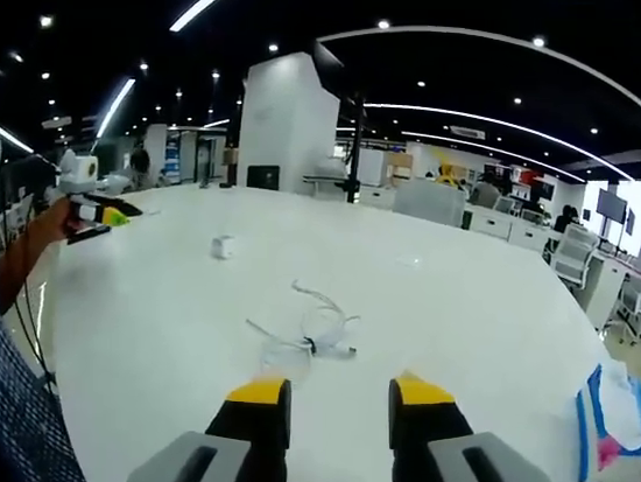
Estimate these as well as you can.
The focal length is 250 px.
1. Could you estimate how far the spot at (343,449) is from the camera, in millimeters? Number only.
126
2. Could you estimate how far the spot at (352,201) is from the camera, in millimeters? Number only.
1250
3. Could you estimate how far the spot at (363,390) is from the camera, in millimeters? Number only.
183
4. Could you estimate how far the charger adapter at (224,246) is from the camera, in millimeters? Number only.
435
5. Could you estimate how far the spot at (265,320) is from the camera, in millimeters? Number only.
273
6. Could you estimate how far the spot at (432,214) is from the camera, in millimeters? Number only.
1475
